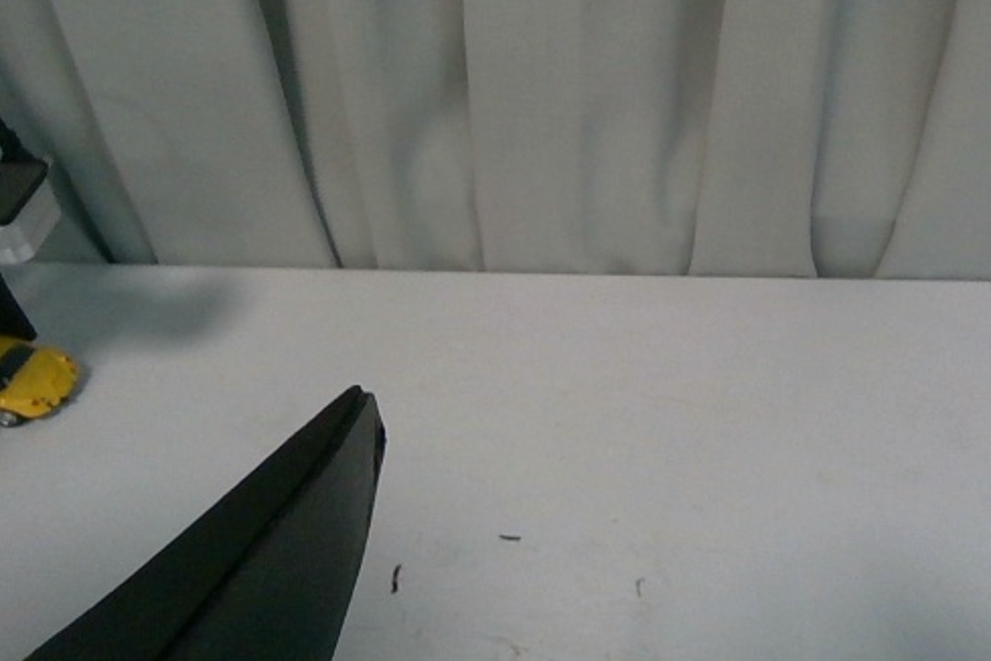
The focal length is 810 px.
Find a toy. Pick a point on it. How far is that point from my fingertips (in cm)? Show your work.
Where the fingertips would meet: at (668, 393), depth ≈ 10.0 cm
Toy: at (11, 380), depth ≈ 43.6 cm
Forward = object depth − fingertip depth = 43.6 − 10.0 = 33.6 cm
Right of the fingertips ≈ -33.2 cm
Down from the fingertips ≈ 6.9 cm
Total distance = √(forward² + right² + down²) = √(33.6² + (-33.2)² + 6.9²) = 47.7 cm
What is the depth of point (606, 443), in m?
0.44
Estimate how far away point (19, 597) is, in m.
0.36
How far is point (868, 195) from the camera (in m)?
0.52
